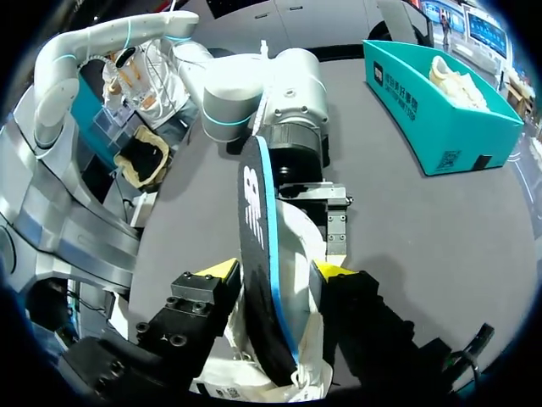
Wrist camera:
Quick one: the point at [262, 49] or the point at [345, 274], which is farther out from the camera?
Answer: the point at [262, 49]
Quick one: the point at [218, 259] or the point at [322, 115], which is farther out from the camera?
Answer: the point at [218, 259]
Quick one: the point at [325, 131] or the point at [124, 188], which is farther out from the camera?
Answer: the point at [124, 188]
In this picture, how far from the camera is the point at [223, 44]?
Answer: 164.9 centimeters
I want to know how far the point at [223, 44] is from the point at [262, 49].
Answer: 230.9 centimeters
